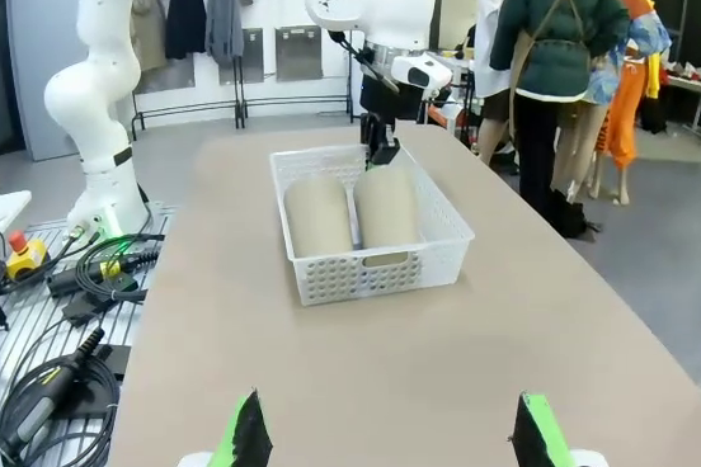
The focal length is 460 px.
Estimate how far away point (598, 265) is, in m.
2.112
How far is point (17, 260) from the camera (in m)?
0.710
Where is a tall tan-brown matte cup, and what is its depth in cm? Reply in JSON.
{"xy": [315, 201], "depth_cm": 54.0}
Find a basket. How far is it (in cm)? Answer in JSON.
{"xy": [431, 262], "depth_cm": 52.1}
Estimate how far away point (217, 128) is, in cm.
363.1
